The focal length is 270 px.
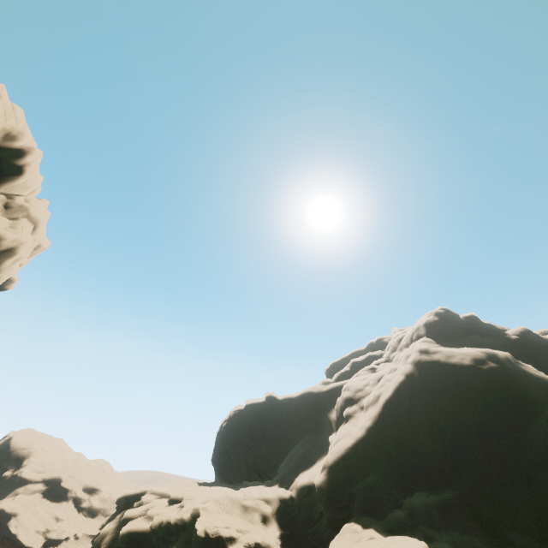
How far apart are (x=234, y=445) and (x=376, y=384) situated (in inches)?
1008

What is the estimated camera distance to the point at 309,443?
34.9 metres

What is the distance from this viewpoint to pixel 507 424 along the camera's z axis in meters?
22.6

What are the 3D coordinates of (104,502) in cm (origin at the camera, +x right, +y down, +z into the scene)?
(-4324, 5835, 7006)

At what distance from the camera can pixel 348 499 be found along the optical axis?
2230cm

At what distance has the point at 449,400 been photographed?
25.9 metres

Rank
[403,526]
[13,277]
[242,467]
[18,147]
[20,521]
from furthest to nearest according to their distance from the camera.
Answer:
[20,521] → [242,467] → [13,277] → [18,147] → [403,526]

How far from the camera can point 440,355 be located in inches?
1184

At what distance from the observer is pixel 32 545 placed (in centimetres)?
5222

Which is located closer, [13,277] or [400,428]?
[400,428]

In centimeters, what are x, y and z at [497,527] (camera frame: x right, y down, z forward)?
(1505, 1713, 1848)

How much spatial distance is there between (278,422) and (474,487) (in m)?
27.8

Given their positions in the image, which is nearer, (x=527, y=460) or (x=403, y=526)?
(x=403, y=526)

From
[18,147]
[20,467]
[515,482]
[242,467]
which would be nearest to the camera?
[515,482]

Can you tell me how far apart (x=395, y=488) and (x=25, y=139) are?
147 feet

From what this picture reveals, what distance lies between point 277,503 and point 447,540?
1429 cm

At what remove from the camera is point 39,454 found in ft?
239

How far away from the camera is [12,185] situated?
26984mm

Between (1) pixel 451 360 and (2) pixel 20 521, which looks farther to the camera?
(2) pixel 20 521

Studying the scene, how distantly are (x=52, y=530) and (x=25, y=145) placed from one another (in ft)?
247

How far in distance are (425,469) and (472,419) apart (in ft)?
19.4

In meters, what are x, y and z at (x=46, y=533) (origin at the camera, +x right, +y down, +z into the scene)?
(-46.28, 52.73, 55.78)

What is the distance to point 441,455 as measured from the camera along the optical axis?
76.7ft
